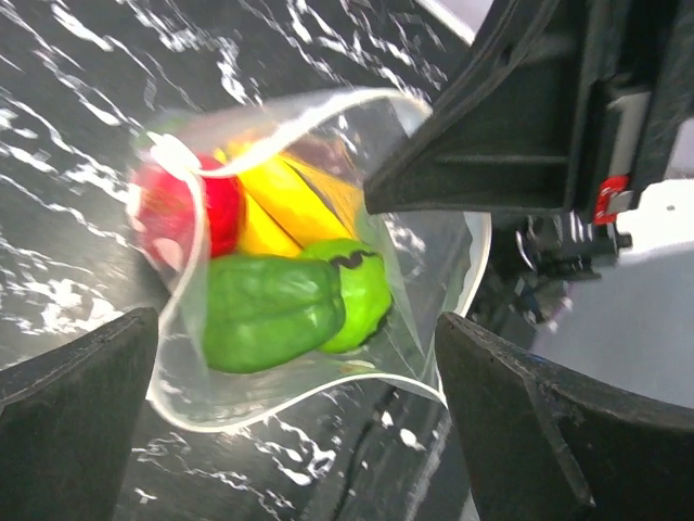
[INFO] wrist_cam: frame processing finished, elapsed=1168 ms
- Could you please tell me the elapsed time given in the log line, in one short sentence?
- The elapsed time was 1168 ms.
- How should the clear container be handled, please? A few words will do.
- Gently, without squeezing its thin walls.
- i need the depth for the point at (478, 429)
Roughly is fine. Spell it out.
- twelve centimetres
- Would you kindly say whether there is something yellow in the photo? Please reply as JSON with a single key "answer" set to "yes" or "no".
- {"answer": "yes"}
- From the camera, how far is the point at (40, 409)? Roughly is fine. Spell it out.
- eight centimetres
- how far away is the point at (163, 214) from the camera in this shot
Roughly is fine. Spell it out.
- twenty-seven centimetres
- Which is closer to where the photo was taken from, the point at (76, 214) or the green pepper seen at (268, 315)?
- the green pepper seen at (268, 315)
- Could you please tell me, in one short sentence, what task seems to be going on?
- A robot gripper seems to be reaching into a clear container to pick up toy produce.
